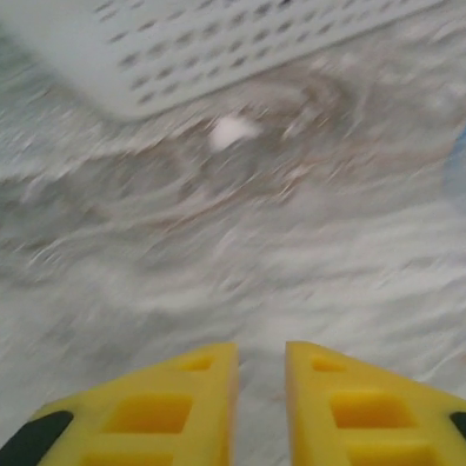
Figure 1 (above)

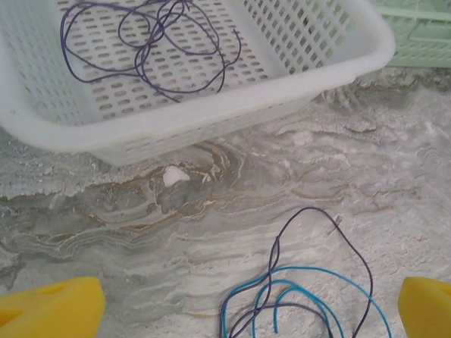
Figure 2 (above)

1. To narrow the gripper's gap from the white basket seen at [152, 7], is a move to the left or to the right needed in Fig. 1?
Left.
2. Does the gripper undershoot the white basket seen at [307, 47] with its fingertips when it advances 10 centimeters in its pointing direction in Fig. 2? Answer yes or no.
Yes.
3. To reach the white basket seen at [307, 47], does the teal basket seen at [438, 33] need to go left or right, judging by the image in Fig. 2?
Left.
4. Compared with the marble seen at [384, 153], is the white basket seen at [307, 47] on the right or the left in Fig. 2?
Left.
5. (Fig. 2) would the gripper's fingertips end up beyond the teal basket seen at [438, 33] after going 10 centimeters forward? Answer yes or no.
No.
